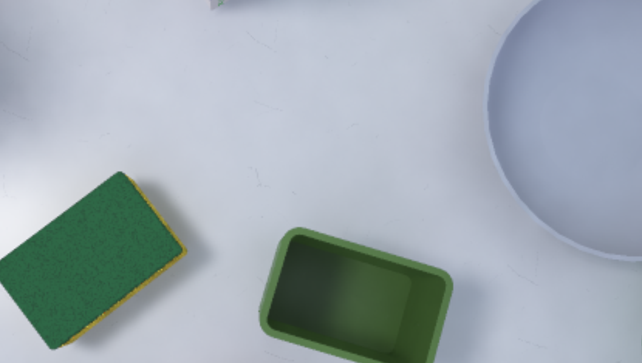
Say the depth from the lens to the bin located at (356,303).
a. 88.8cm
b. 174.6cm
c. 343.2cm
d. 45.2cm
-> d.
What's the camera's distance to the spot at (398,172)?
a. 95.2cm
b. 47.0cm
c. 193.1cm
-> b.
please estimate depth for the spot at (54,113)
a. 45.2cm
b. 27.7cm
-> a.
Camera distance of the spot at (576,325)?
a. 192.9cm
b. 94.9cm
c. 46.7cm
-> c.
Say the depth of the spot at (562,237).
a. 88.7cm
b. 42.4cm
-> b.
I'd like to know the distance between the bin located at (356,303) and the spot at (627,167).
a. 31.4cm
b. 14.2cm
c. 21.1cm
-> c.
